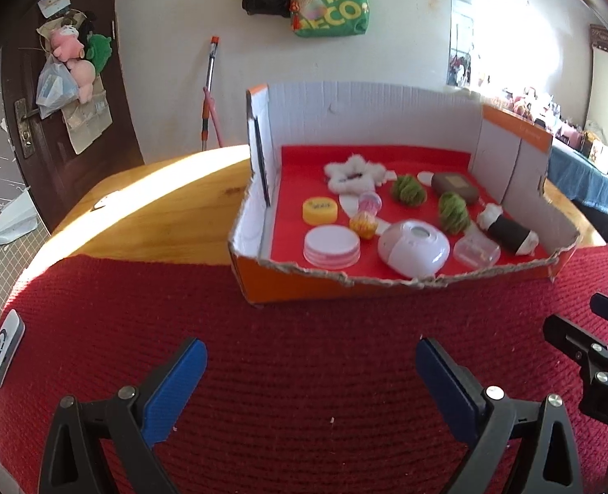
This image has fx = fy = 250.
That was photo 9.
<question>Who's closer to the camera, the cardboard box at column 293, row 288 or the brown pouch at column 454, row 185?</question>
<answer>the cardboard box</answer>
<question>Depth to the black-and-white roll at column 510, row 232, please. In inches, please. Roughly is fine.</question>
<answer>approximately 6 in</answer>
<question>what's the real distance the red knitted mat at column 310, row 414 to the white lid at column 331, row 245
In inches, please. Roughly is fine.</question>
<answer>approximately 4 in</answer>
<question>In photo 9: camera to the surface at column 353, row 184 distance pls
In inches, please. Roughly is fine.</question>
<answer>approximately 10 in</answer>
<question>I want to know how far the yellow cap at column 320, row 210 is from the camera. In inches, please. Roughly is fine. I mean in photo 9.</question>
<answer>approximately 8 in</answer>
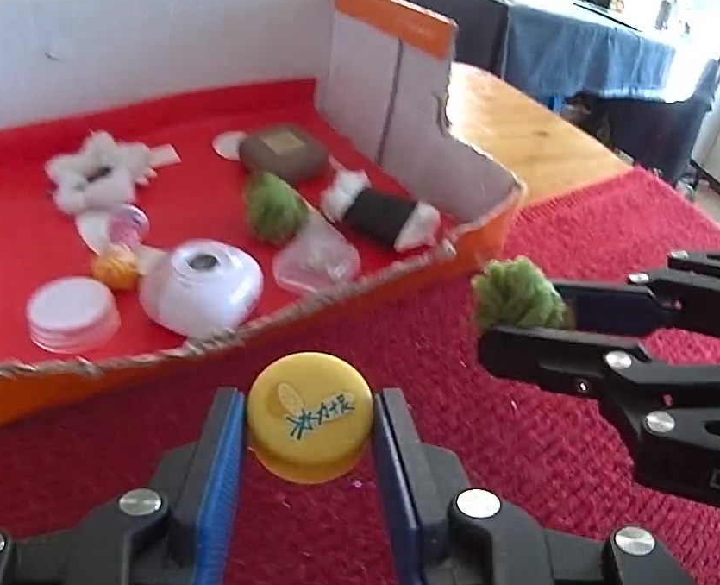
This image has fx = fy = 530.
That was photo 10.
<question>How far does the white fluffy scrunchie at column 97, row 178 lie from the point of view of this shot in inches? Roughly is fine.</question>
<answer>approximately 11 in</answer>
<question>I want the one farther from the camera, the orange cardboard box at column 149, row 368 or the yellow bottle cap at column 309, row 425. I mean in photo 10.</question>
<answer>the orange cardboard box</answer>
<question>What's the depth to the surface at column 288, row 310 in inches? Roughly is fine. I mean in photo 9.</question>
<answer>approximately 6 in</answer>
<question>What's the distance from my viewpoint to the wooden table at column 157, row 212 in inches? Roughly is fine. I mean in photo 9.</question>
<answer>approximately 11 in</answer>
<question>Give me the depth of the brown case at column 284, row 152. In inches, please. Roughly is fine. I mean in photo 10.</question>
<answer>approximately 12 in</answer>
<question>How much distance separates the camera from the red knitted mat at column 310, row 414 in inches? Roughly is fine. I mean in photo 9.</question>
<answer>approximately 4 in</answer>
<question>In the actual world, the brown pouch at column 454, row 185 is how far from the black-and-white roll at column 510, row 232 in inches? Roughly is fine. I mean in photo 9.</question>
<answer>approximately 3 in</answer>
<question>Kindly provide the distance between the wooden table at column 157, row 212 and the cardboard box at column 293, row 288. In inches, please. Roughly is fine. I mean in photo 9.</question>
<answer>approximately 9 in</answer>
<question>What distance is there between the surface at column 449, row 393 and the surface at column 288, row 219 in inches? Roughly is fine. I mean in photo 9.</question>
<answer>approximately 7 in</answer>
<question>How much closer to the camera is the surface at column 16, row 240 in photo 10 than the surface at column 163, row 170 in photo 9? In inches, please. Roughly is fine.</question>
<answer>5 in</answer>
